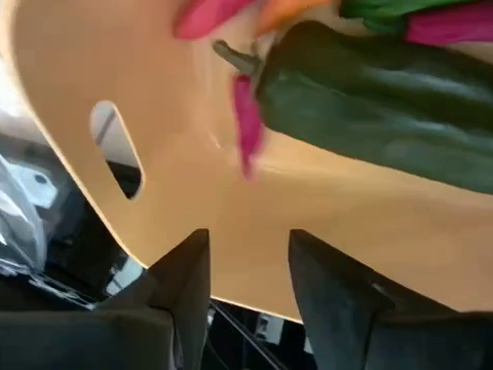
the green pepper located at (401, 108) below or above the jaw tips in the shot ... above
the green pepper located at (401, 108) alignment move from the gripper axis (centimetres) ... right by 5; up by 4
